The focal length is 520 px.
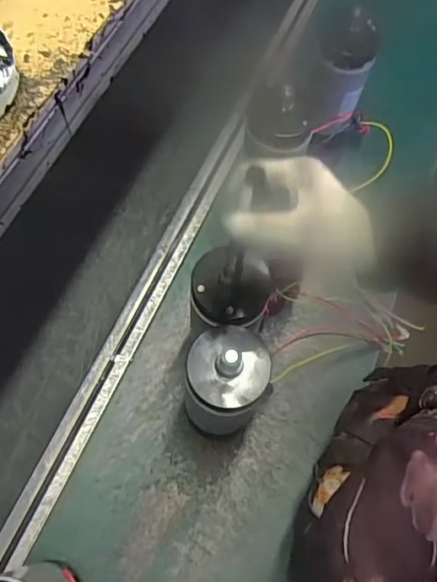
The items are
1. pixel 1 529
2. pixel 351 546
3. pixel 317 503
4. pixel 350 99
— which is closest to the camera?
pixel 351 546

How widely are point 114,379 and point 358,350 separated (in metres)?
0.333

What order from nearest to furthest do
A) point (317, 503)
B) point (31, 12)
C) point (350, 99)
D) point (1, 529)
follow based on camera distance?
point (31, 12) < point (317, 503) < point (1, 529) < point (350, 99)

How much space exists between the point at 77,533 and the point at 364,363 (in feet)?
1.371

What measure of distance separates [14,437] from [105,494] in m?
0.136

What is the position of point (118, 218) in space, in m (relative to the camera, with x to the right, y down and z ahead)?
(-0.155, -0.114, 0.801)

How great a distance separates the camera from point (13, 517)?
61.7 centimetres

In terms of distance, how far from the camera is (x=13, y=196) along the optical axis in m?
0.368

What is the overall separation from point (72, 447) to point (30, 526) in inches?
3.76

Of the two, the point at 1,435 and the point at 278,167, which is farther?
the point at 1,435

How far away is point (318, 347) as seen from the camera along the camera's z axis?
0.695 metres

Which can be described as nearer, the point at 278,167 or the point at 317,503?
the point at 278,167

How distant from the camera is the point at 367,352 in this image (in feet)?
2.349

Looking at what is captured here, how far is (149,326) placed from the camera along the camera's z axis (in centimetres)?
71.7

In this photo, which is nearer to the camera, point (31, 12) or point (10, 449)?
point (31, 12)

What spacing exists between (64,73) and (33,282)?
18.31 inches

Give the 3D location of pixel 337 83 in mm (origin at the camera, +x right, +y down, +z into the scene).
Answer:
(161, -282, 690)

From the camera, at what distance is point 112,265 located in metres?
0.747

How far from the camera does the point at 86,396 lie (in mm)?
675

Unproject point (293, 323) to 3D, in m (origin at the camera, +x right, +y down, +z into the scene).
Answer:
(0.104, 0.044, 0.722)

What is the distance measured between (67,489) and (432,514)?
0.475 m

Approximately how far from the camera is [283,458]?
650mm

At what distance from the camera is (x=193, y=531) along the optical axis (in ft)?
2.015
